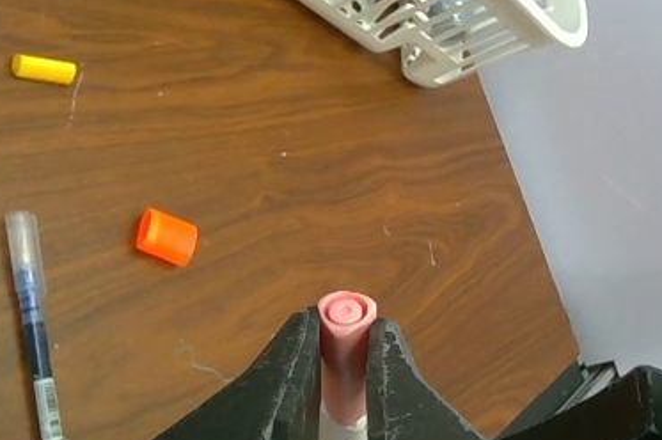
If the photo is rotated 180 degrees, on which side of the pink cap at (348, 313) does the orange cap at (167, 238) appear, left or right?

Right.

In the camera image, which one lacks the other on its left side: the orange cap at (167, 238) or the pink cap at (348, 313)?

The orange cap.

Would the pink cap at (348, 313) take up more of the picture if it were relocated to the orange cap at (167, 238)'s position?

No.

To bring the camera into contact with one of the orange cap at (167, 238) or the pink cap at (348, 313), which needs more travel?

The orange cap.

